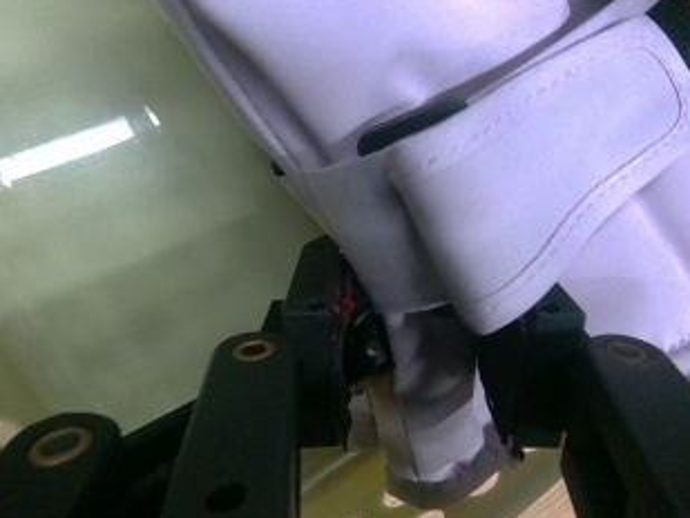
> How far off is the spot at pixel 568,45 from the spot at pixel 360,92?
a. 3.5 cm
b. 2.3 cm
a
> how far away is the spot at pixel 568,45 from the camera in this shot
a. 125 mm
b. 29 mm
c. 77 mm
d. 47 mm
c
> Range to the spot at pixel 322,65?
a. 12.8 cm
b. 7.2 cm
b
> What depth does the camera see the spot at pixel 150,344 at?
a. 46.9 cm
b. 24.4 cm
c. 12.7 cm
c
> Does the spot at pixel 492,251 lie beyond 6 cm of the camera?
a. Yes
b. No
a
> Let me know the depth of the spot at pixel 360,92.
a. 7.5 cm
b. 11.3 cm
a
